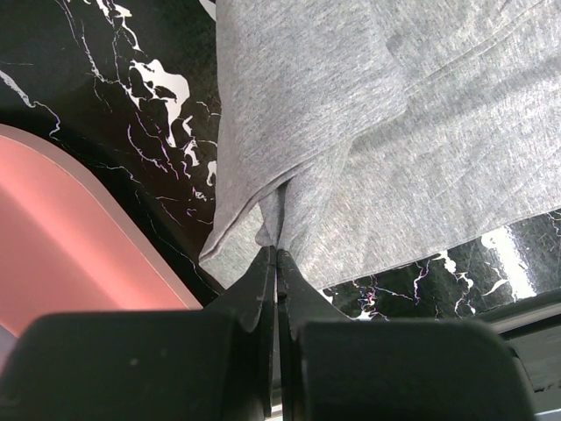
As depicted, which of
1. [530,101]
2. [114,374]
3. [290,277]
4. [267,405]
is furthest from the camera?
[530,101]

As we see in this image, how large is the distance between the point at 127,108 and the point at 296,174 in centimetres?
14.5

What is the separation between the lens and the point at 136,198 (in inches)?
10.42

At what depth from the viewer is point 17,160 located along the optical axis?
0.732 feet

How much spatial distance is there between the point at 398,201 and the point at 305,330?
0.226 m

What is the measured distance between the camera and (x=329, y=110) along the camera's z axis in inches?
6.38

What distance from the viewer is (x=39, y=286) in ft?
0.926

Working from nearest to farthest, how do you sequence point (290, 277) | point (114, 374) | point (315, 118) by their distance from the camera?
point (114, 374) → point (290, 277) → point (315, 118)

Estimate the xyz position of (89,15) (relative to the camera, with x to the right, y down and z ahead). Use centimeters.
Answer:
(-11.5, -11.9, 20.2)

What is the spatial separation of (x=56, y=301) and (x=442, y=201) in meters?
0.323

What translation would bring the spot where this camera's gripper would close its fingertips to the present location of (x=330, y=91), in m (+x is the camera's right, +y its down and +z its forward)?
(0.025, -0.078, 0.015)

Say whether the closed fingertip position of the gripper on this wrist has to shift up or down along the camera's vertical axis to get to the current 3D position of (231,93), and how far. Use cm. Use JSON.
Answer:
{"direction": "up", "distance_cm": 7.7}

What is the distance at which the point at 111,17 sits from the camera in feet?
0.663

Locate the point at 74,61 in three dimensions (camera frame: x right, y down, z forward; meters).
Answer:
(-0.133, -0.097, 0.216)

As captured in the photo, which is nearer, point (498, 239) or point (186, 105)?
point (186, 105)

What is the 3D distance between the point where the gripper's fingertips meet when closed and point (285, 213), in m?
0.020

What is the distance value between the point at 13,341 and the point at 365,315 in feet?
1.109

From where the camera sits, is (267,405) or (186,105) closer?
(267,405)

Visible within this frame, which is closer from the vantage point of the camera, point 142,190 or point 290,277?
point 290,277

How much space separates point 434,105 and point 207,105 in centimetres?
14.5

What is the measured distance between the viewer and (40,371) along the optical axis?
30 mm

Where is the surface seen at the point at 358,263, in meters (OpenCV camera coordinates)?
(0.063, 0.041, 0.279)

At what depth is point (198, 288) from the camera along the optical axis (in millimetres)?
308

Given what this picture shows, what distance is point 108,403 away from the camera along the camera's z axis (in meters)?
0.029

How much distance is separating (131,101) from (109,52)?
1.22 inches

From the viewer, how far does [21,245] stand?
26.0 cm

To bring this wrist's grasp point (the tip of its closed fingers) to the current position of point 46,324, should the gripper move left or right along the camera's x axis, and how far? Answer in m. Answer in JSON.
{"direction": "left", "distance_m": 0.022}
